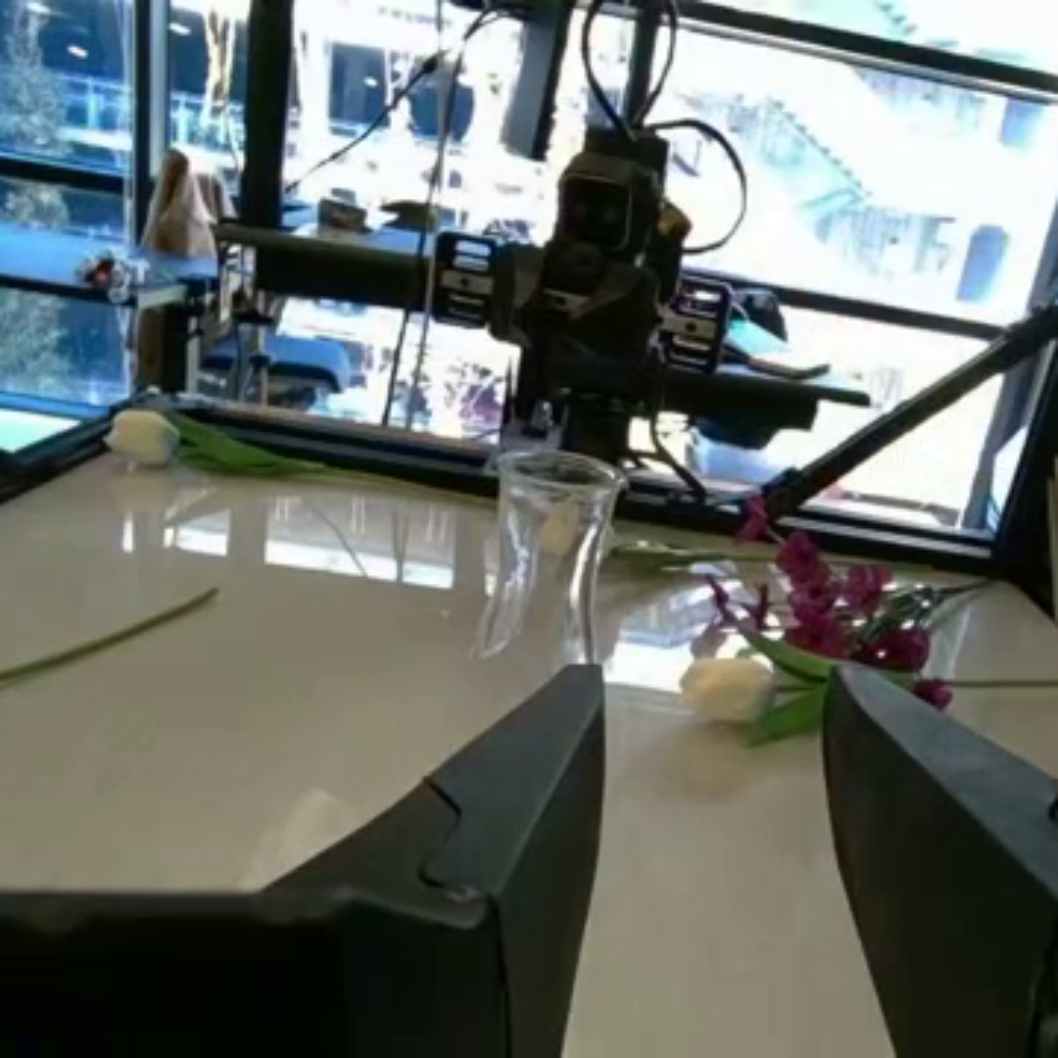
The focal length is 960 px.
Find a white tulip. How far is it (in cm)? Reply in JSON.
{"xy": [727, 689], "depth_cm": 46.7}
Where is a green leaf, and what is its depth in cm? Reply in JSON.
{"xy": [792, 718], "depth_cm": 47.4}
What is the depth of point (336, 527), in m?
0.614
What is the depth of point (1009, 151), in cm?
269.4
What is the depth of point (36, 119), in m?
2.501
